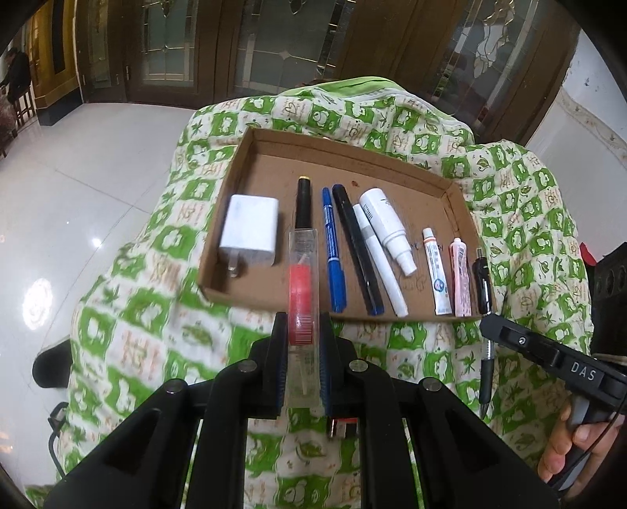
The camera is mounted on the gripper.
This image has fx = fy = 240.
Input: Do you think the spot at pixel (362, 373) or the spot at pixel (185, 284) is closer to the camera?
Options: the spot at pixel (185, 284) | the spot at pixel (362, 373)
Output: the spot at pixel (362, 373)
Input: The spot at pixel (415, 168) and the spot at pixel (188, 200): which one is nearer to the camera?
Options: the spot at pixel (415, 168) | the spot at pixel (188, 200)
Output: the spot at pixel (188, 200)
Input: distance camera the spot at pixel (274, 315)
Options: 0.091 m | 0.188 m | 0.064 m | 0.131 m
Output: 0.188 m
